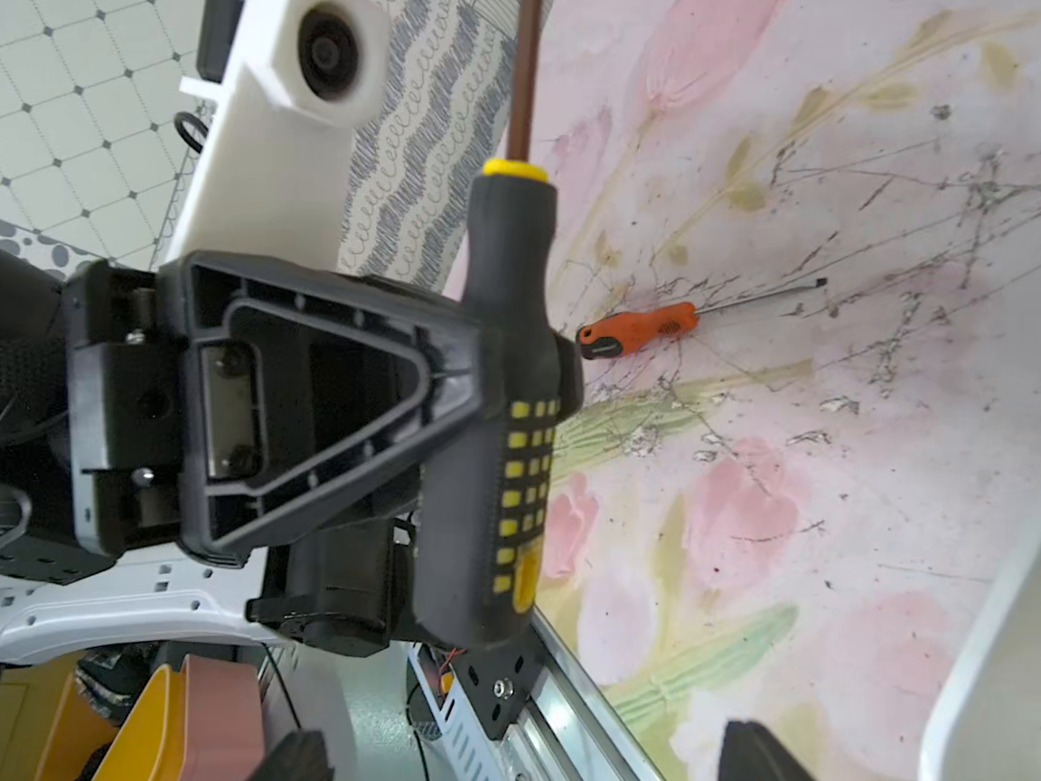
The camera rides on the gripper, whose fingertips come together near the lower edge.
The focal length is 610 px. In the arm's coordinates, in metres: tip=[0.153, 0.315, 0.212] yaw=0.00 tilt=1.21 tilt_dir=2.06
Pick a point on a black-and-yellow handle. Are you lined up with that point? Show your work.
Black-and-yellow handle: at (485, 478)
Going straight down, the gripper lands at: (990, 769)
Offset right in the picture ≈ -0.005 m
Offset up in the picture ≈ 0.045 m
Picture right, in the arm's axes = (cos(yaw), sin(yaw)) = (cos(0.00), sin(0.00)) = (1.000, 0.000)
Picture up, in the arm's axes = (-sin(yaw), cos(yaw)) = (0.000, 1.000)
Move = offset right * picture right + offset up * picture up = -0.005 * (1.000, 0.000) + 0.045 * (0.000, 1.000) = (-0.005, 0.045) m
Target = tip + move = (0.153, 0.315) + (-0.005, 0.045) = (0.148, 0.360) m
Distance to move = sqrt((-0.005)^2 + 0.045^2) = 0.045 m
Lined up (within 0.02 m)? 0.045 >= 0.02, so no
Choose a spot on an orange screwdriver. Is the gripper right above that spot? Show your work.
Orange screwdriver: at (618, 335)
Going straight down, the gripper lands at: (990, 769)
Offset right in the picture ≈ -0.118 m
Offset up in the picture ≈ 0.219 m
Picture right, in the arm's axes = (cos(yaw), sin(yaw)) = (cos(0.00), sin(0.00)) = (1.000, 0.000)
Picture up, in the arm's axes = (-sin(yaw), cos(yaw)) = (0.000, 1.000)
Move = offset right * picture right + offset up * picture up = -0.118 * (1.000, 0.000) + 0.219 * (0.000, 1.000) = (-0.118, 0.219) m
Target = tip + move = (0.153, 0.315) + (-0.118, 0.219) = (0.035, 0.534) m
Distance to move = sqrt((-0.118)^2 + 0.219^2) = 0.249 m
Lined up (within 0.02 m)? 0.249 >= 0.02, so no
